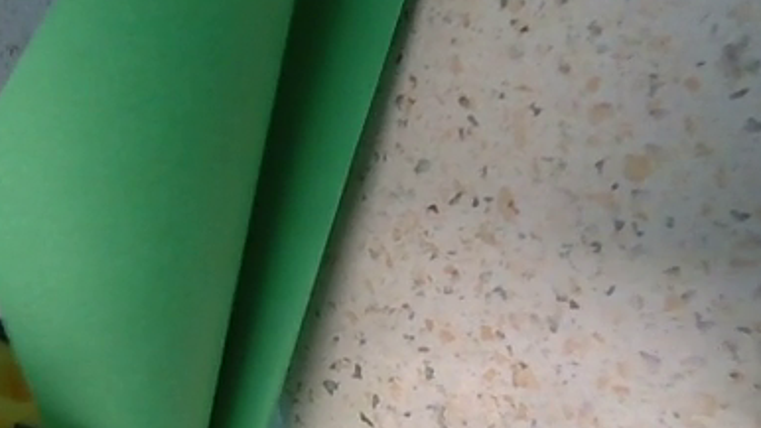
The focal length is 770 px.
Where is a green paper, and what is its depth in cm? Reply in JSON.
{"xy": [115, 160], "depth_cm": 11.5}
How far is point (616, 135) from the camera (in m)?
0.117
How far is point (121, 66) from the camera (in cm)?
11.0
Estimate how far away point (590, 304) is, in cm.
12.3
